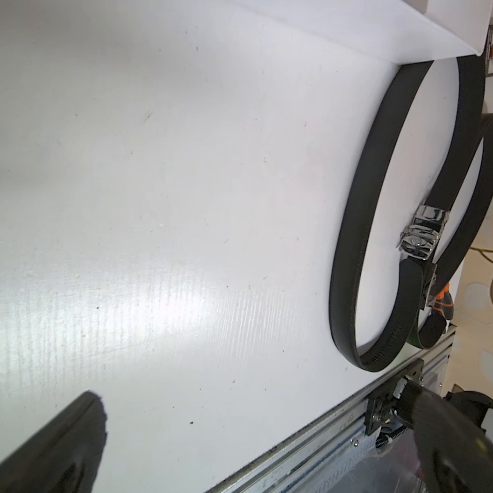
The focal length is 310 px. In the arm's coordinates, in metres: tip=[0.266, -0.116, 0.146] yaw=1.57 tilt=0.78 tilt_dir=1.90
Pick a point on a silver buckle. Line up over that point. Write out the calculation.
Silver buckle: at (422, 233)
Going straight down, the gripper lands at: (110, 279)
Error right in the picture ~ 0.399 m
Error up in the picture ~ -0.038 m, ignoring height (the point only appears above the landing spot because of the viewpoint)
Picture right, in the arm's axes = (cos(yaw), sin(yaw)) = (cos(1.57), sin(1.57)) = (0.001, 1.000)
Picture up, in the arm's axes = (-sin(yaw), cos(yaw)) = (-1.000, 0.001)
Move = error right * picture right + error up * picture up = 0.399 * (0.001, 1.000) + (-0.038) * (-1.000, 0.001) = (0.038, 0.399) m
New position = tip + move = (0.266, -0.116) + (0.038, 0.399) = (0.304, 0.283) m
Distance to move = sqrt(0.038**2 + 0.399**2) = 0.401 m
Lined up already (within 0.02 m)? 0.401 >= 0.02, so no
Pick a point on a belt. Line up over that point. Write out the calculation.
Belt: at (425, 278)
Going straight down, the gripper lands at: (110, 279)
Error right in the picture ~ 0.404 m
Error up in the picture ~ -0.098 m
Picture right, in the arm's axes = (cos(yaw), sin(yaw)) = (cos(1.57), sin(1.57)) = (0.001, 1.000)
Picture up, in the arm's axes = (-sin(yaw), cos(yaw)) = (-1.000, 0.001)
Move = error right * picture right + error up * picture up = 0.404 * (0.001, 1.000) + (-0.098) * (-1.000, 0.001) = (0.098, 0.404) m
New position = tip + move = (0.266, -0.116) + (0.098, 0.404) = (0.364, 0.288) m
Distance to move = sqrt(0.098**2 + 0.404**2) = 0.416 m
Lined up already (within 0.02 m)? 0.416 >= 0.02, so no
